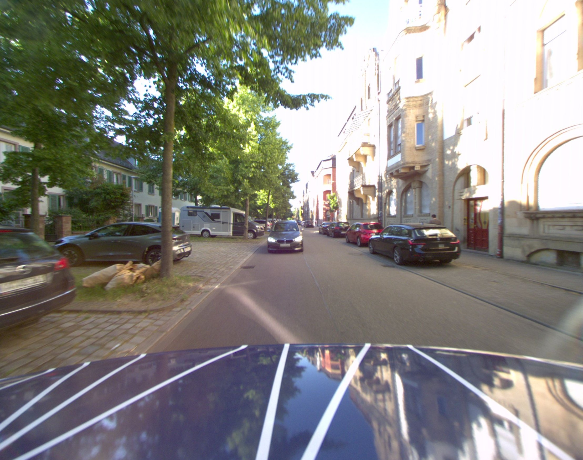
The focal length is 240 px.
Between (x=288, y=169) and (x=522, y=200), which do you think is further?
(x=288, y=169)

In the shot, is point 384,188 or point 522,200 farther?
point 384,188

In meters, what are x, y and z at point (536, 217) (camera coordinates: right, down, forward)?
(7.54, -0.38, 7.53)

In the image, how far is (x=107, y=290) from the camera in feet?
15.4

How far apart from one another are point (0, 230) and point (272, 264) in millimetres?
12644

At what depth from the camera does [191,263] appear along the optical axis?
29.7 ft

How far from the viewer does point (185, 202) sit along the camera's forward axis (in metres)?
37.1

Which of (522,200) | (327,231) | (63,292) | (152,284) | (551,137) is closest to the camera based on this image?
(63,292)

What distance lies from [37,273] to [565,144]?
12.1 m

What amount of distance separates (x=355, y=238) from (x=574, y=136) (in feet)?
31.5

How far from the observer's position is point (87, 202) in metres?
17.5

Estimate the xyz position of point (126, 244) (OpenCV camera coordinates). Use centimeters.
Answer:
(-510, 44, 728)

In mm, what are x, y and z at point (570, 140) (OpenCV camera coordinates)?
(7705, -2478, 6722)

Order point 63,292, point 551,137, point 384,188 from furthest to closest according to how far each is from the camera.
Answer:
point 384,188 → point 551,137 → point 63,292

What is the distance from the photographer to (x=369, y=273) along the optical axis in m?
7.73

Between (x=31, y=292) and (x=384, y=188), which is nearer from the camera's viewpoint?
(x=31, y=292)

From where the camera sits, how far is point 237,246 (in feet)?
49.1

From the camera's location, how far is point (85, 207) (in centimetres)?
1732

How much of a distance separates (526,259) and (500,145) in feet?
13.5

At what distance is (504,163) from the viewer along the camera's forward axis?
8.58 m

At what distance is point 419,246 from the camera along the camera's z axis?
761 centimetres

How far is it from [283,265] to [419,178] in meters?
9.85

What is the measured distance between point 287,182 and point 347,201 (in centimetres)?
878
